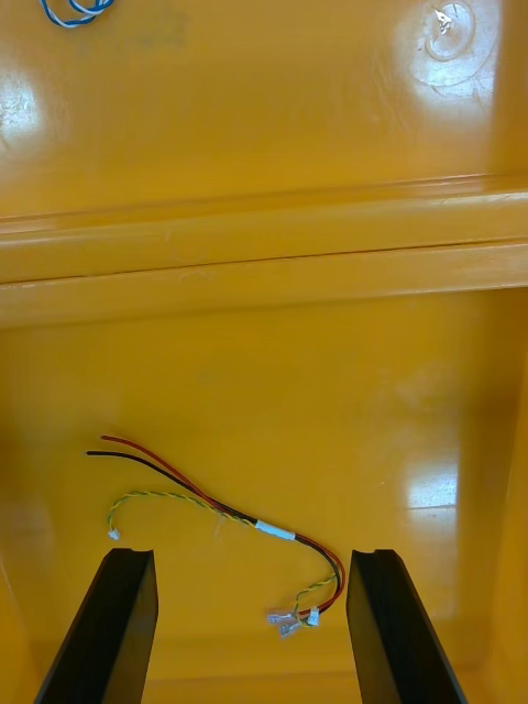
1. If I'm looking through this camera, how far away is pixel (99,508)?
I'd say 24.8 cm.
2. Depth of pixel (327,18) from the viewer?
The camera is 16.9 cm from pixel (327,18).
3. Work out how far pixel (297,86) is from pixel (327,18).
Straight line: 2.6 cm.
4. Estimate, in the real 3D scene, the distance from pixel (99,508) to pixel (163,562).
Close to 5.2 cm.
5. Pixel (491,580) and pixel (513,358): distance?
Around 14.8 cm, point to point.
6. Figure out whether pixel (491,580) or pixel (81,274) is nearer the camera.
Pixel (81,274) is nearer.
7. Compute the depth of pixel (163,562) in camera coordinates.
The camera is 26.0 cm from pixel (163,562).
